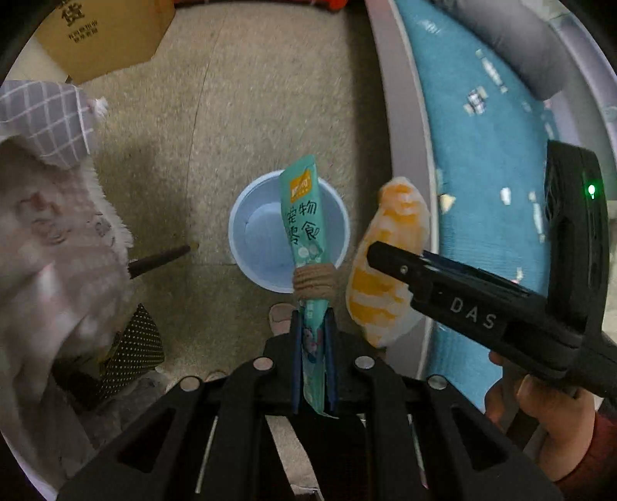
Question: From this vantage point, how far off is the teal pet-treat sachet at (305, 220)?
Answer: 12.5 cm

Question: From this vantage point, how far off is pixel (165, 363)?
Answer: 63.8 cm

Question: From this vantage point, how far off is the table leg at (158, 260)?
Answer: 44.4 cm

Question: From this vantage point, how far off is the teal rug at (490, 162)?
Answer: 37.7 cm

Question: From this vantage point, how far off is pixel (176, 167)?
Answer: 61.2 cm

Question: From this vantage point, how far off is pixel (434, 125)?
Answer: 34.5 cm

